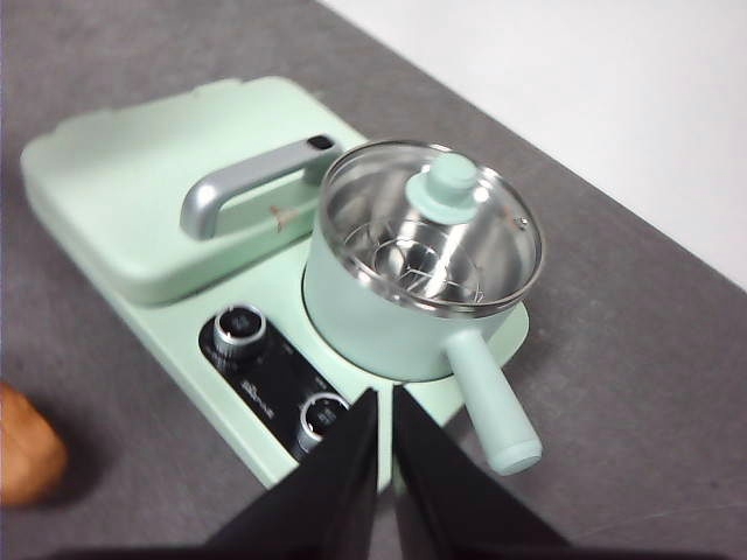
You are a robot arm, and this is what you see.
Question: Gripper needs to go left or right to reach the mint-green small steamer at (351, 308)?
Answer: left

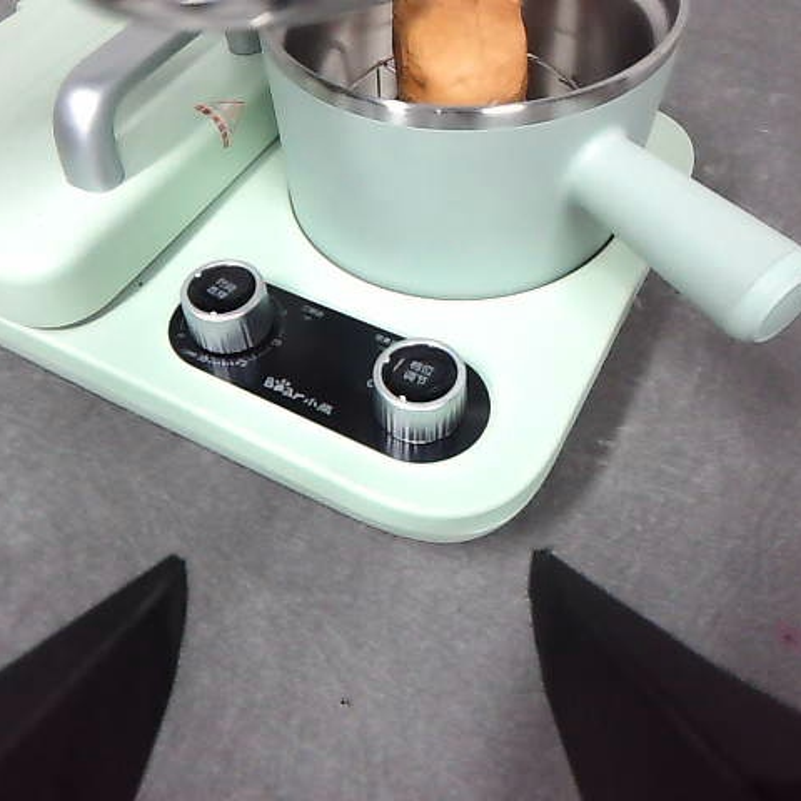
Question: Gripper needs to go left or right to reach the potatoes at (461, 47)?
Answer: right

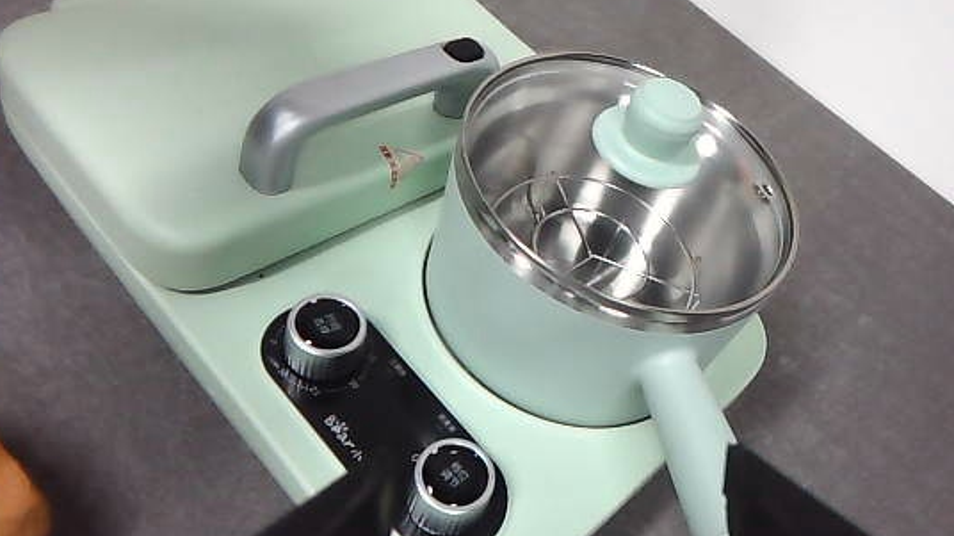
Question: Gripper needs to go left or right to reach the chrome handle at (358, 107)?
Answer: left

